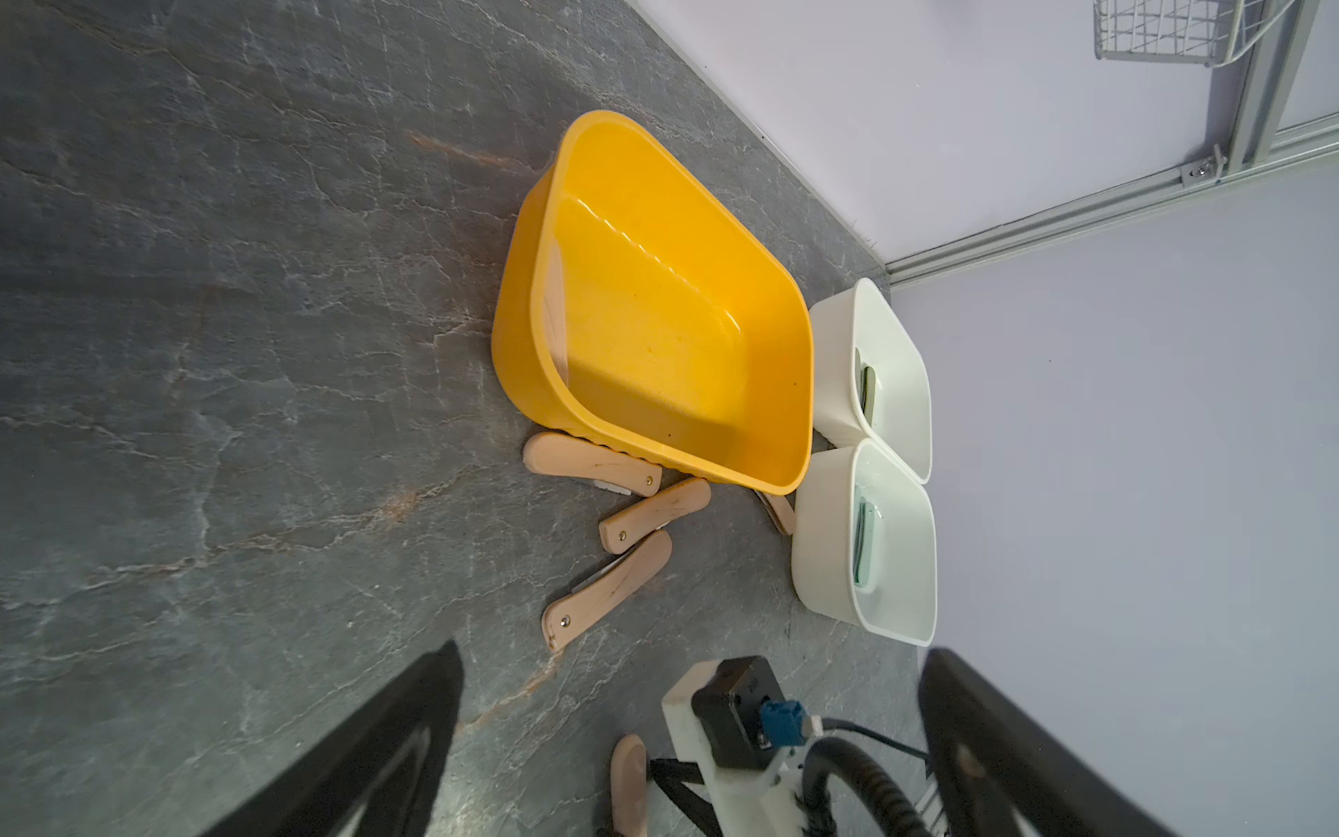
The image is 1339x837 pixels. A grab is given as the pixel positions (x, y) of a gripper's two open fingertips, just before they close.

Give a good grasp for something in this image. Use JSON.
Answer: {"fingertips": [[654, 502], [663, 430]]}

